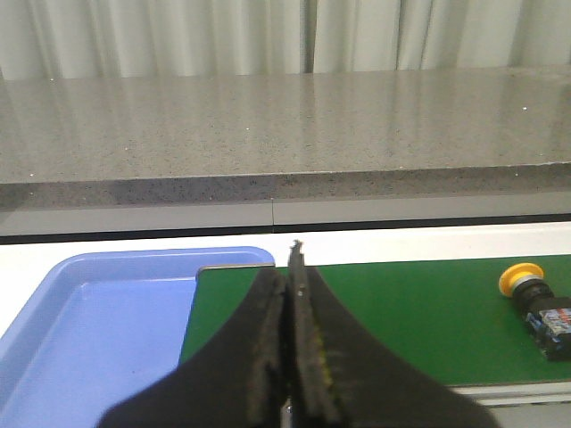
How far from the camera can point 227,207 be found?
616 mm

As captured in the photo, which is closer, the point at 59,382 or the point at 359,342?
the point at 359,342

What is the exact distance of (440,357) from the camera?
1.129 ft

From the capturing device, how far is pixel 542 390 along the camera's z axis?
324 millimetres

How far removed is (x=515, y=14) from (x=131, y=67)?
97.0cm

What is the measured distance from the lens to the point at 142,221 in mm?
623

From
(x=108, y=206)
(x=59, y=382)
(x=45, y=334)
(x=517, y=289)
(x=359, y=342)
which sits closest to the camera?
(x=359, y=342)

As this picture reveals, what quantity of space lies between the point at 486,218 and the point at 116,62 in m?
0.930

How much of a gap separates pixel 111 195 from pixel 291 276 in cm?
53.9

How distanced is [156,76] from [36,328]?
32.54 inches

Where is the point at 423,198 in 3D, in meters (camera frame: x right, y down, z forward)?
(0.189, 0.006, 0.604)

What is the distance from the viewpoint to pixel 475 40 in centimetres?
116.0

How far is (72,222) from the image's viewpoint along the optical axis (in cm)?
61.7

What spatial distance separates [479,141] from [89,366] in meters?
0.571

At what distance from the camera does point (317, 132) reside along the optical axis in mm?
727

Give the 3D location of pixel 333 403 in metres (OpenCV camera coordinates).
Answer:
(0.007, 0.030, 0.062)

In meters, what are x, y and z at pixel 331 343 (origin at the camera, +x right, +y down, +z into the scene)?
(0.008, 0.026, 0.077)

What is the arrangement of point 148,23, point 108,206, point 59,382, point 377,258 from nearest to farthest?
point 59,382
point 377,258
point 108,206
point 148,23

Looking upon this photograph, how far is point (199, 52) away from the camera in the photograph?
1128 mm

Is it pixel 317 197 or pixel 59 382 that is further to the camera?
pixel 317 197

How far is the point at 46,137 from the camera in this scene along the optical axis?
73.6 cm

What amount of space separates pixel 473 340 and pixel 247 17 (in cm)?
94.4

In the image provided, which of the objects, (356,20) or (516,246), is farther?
(356,20)
